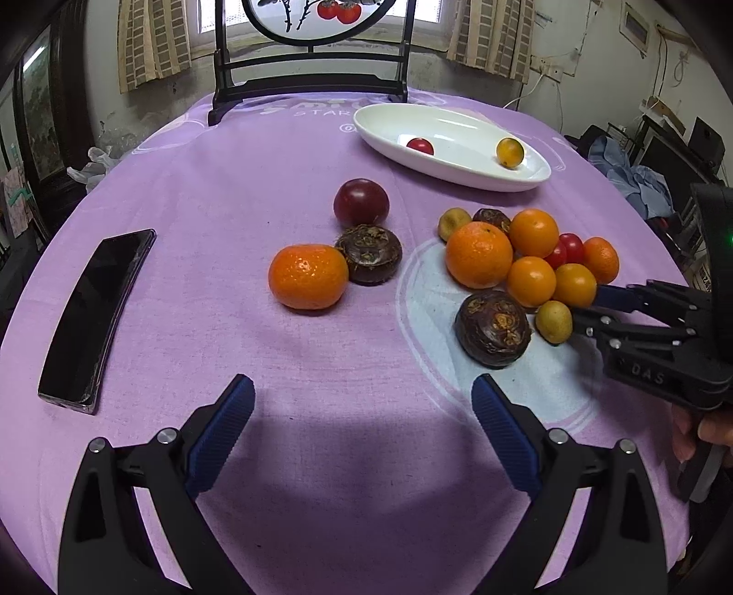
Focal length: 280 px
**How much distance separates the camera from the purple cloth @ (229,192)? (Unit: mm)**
224 millimetres

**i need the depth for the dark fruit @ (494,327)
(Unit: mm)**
134 millimetres

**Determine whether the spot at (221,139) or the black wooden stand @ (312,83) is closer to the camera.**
the spot at (221,139)

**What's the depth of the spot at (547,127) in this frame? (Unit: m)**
0.506 metres

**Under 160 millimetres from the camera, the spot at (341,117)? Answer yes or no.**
no

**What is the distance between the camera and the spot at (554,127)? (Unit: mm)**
927 millimetres

